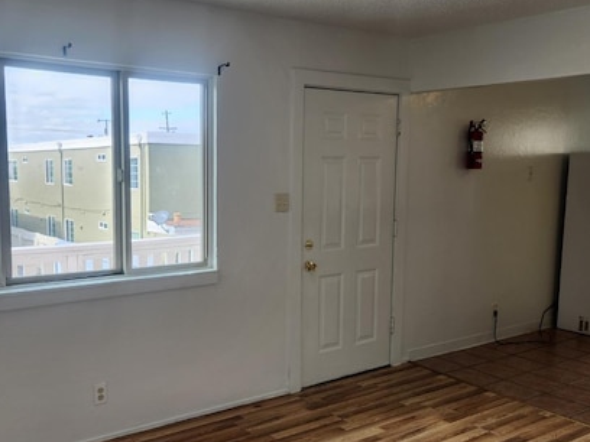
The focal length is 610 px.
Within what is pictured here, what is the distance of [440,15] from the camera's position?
12.2 ft

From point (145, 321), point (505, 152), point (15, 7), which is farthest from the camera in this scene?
point (505, 152)

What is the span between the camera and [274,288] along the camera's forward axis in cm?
384

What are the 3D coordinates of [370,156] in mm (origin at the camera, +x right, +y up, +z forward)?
(514, 438, 4294)

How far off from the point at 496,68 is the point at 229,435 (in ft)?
8.94

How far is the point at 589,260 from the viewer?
18.4ft

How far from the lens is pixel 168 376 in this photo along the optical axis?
3.38m

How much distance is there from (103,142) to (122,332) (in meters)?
1.02

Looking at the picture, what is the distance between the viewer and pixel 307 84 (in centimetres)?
388

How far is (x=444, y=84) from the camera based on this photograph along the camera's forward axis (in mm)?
4249

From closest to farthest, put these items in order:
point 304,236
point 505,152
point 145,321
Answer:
point 145,321 < point 304,236 < point 505,152

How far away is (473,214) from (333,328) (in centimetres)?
163

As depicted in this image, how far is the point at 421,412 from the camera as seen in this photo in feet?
12.3

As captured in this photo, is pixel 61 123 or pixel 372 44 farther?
pixel 372 44

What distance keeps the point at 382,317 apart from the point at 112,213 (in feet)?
7.24

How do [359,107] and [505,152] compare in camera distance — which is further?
[505,152]

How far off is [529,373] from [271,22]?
305cm

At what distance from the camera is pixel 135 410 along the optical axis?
10.7 feet

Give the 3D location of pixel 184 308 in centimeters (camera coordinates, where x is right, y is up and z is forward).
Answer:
(-63, -50, 341)

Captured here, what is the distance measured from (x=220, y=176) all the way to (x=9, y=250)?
1.23 metres

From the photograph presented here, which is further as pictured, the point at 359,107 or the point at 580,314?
the point at 580,314

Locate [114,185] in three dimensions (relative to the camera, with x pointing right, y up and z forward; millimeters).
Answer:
(-958, 189, 3184)

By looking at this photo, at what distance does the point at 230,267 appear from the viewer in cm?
360
